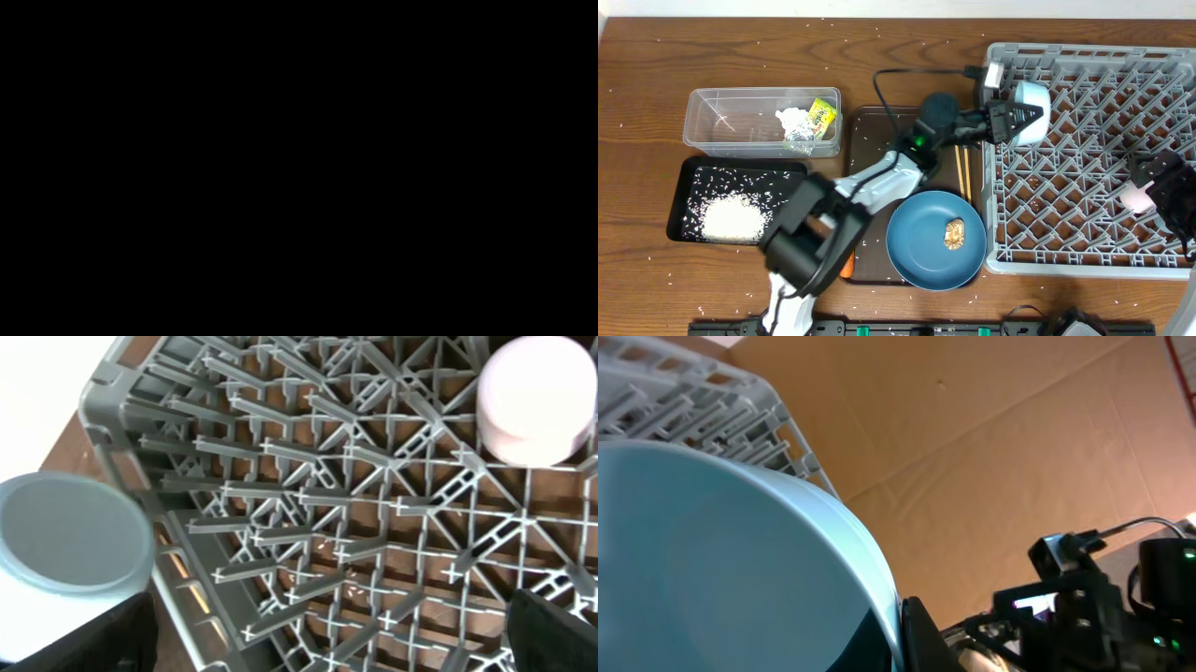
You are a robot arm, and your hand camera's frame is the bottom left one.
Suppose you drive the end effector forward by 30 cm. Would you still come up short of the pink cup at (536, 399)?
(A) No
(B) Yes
A
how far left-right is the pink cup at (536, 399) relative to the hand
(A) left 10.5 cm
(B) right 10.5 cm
B
